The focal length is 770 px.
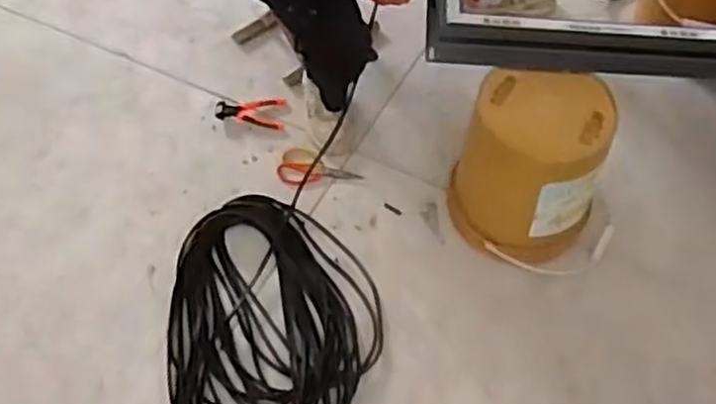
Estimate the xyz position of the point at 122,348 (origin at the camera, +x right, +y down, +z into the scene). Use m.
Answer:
(-0.473, 0.293, 1.564)

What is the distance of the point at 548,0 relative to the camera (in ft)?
6.82

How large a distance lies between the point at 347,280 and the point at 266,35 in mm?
732

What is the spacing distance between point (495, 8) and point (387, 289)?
0.87 m

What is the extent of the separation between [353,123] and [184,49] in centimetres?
52.0

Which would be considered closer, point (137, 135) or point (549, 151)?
point (549, 151)

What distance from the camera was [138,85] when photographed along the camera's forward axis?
192.0 cm

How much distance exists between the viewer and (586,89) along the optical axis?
4.749 ft

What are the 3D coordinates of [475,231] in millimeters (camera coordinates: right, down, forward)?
(247, 61, 1615)

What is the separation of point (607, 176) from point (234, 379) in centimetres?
102.7

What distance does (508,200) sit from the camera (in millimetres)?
1501

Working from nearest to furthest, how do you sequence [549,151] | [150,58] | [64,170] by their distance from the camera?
[549,151]
[64,170]
[150,58]

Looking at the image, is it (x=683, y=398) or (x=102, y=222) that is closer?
(x=683, y=398)

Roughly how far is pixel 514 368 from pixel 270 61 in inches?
38.12

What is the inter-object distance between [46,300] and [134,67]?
638 mm

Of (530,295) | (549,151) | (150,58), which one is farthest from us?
(150,58)

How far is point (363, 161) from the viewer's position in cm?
177.5

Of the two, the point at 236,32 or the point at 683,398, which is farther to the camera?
the point at 236,32

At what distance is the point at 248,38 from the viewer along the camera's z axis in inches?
78.77

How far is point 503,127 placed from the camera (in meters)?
1.44

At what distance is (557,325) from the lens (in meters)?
1.57

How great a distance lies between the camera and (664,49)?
1476mm

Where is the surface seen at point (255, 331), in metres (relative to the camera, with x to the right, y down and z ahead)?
(-0.205, 0.258, 1.553)
